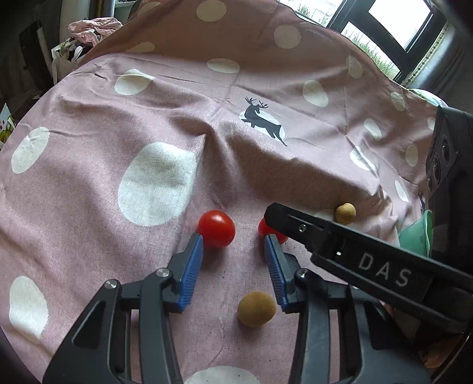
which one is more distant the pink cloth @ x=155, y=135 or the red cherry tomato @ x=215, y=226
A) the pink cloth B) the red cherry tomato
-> A
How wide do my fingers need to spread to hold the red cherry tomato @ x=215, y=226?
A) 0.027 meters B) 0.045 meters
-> A
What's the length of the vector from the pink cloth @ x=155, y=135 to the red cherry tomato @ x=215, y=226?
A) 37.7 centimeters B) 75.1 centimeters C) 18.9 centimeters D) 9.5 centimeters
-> D
